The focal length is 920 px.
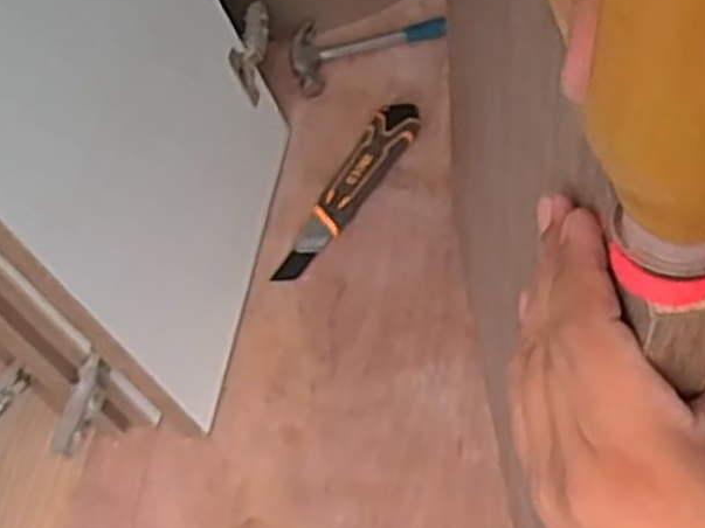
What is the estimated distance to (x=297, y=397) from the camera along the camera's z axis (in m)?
0.76

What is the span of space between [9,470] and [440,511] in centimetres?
34.1

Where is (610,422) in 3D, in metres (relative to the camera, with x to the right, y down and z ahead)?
(0.069, 0.042, 0.246)

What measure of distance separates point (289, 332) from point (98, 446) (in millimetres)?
179

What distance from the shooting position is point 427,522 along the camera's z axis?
0.69 meters

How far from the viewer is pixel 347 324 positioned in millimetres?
802

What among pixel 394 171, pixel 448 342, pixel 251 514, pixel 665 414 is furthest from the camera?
pixel 394 171

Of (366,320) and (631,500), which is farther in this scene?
(366,320)

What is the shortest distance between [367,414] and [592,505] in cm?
48.7

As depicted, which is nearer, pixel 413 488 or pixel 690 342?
pixel 690 342

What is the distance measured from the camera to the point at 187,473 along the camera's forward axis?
718 millimetres

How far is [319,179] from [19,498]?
381 millimetres

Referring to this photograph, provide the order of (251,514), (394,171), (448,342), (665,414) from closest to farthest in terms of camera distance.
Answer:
1. (665,414)
2. (251,514)
3. (448,342)
4. (394,171)

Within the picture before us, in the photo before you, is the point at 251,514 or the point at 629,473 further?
the point at 251,514

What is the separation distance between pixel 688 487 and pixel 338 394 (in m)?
0.52

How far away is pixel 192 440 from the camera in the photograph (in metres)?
0.73

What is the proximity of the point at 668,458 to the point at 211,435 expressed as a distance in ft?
1.77

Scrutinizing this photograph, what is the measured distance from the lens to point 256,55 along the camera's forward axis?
0.86 meters

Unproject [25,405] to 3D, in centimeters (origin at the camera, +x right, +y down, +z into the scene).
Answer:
(-26.7, 11.6, 76.1)

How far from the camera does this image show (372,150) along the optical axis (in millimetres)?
880

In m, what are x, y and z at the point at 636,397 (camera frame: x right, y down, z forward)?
(0.076, 0.036, 0.244)

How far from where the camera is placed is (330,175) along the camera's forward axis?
2.908 feet

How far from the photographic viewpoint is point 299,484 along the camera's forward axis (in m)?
0.71
